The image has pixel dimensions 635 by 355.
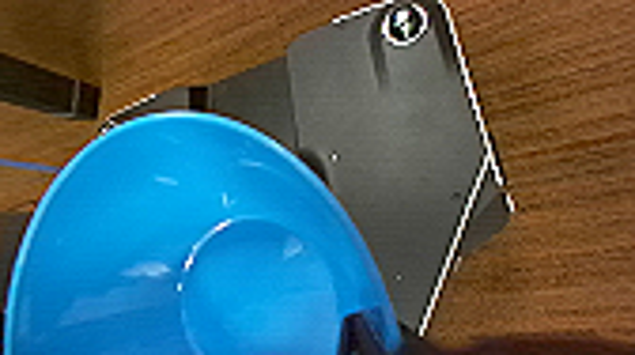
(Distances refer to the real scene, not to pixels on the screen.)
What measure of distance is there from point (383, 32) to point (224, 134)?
385 mm

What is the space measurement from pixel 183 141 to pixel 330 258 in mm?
80

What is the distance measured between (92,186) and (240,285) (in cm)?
8.4

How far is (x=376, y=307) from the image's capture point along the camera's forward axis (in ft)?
0.352

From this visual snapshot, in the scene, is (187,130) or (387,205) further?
(387,205)

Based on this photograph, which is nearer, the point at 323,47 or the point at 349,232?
the point at 349,232

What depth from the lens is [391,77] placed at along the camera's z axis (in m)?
0.443

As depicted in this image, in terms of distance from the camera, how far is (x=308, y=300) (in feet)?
0.545

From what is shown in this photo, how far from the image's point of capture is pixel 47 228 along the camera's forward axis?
14.6 cm

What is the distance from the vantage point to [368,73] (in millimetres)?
456

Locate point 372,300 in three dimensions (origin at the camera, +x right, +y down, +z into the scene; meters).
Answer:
(0.018, 0.040, 0.111)

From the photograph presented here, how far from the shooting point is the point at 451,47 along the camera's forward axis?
42.0cm

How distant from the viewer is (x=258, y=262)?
0.178 m

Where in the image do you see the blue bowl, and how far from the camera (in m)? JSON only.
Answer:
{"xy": [190, 251], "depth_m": 0.188}

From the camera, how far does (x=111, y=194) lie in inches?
6.10

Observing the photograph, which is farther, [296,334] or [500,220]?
[500,220]

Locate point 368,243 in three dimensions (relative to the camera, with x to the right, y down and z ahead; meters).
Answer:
(0.061, 0.079, 0.406)

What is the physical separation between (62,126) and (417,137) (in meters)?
1.065
